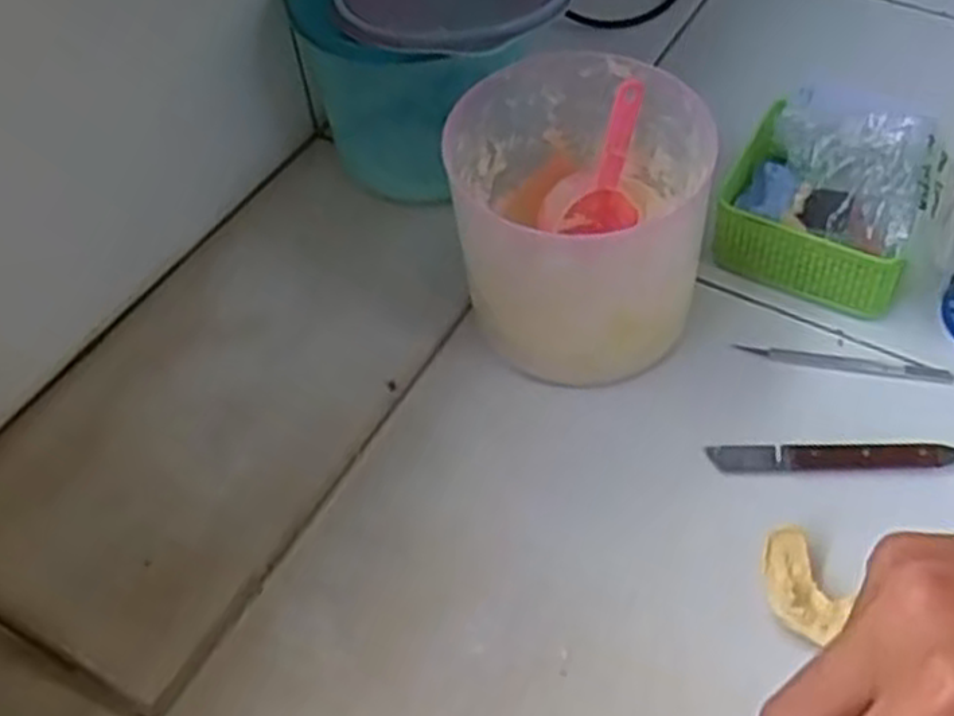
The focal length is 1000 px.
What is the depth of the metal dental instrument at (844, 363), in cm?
65.9
